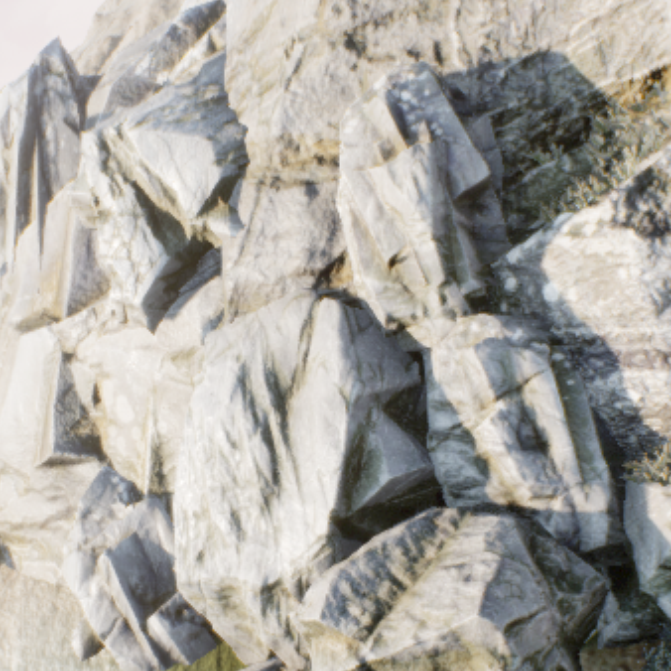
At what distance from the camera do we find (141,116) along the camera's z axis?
1589 cm

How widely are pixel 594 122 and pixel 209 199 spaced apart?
744 cm

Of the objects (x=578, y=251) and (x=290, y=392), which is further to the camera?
(x=290, y=392)

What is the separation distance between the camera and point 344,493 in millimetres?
9960

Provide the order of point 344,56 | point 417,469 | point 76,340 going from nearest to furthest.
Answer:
1. point 417,469
2. point 344,56
3. point 76,340

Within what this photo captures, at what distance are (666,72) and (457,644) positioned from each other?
27.5 ft

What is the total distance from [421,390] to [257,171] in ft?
20.0

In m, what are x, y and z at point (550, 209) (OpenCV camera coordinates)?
(3.13, -1.77, 10.82)

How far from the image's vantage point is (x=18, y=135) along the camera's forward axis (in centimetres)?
2044

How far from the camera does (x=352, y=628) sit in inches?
320

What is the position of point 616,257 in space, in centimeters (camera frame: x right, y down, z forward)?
(381, -96, 1003)

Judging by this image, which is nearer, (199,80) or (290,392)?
(290,392)

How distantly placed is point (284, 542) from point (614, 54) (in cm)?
880

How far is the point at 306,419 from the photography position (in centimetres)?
1111

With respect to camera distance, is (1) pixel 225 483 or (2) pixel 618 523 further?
(1) pixel 225 483

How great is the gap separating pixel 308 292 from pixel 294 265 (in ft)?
2.26

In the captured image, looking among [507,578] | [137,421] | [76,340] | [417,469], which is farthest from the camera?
[76,340]

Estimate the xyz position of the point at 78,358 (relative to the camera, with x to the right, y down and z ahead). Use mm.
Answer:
(-7056, 623, 16664)

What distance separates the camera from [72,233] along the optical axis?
18175 mm

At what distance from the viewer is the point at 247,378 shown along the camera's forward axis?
12.3m

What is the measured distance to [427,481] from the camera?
10729mm

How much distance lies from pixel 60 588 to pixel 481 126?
14352mm

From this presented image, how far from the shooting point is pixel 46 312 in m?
18.5
